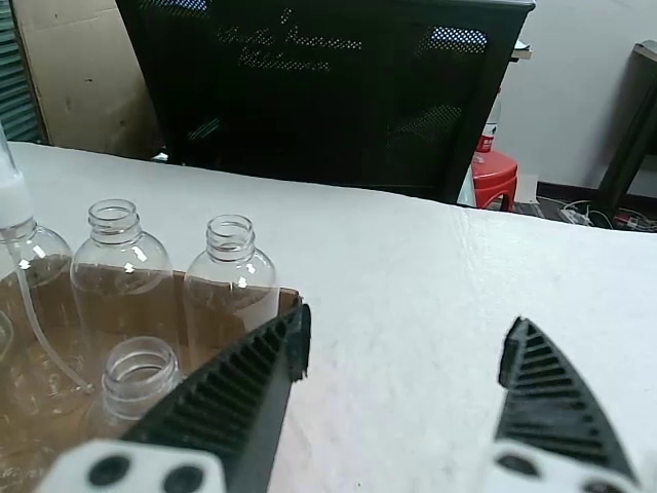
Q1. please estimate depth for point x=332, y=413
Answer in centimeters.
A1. 25.3

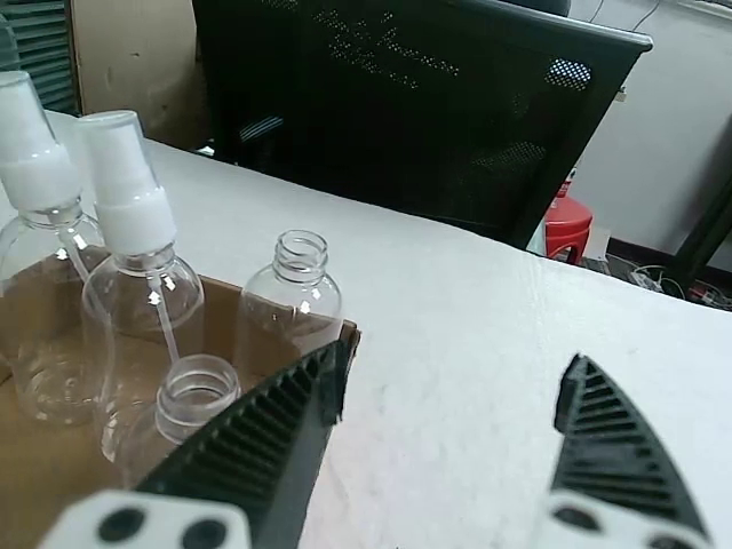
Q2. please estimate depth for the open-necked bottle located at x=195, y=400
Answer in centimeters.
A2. 12.7

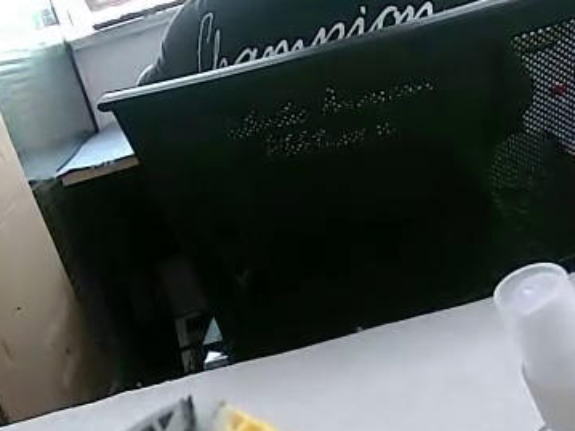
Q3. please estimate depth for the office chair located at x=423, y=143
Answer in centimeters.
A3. 57.3

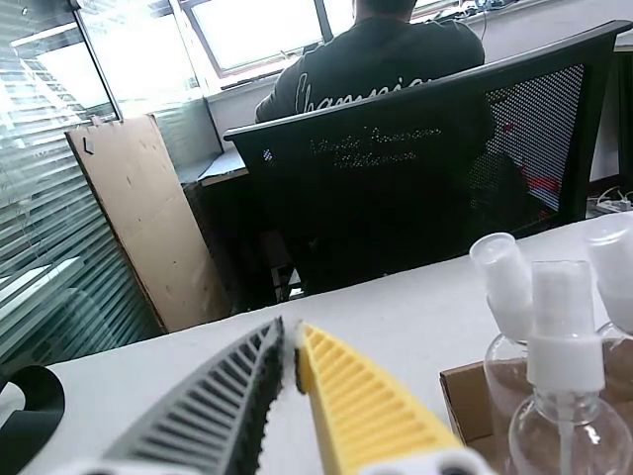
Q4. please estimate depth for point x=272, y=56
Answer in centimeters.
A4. 202.0

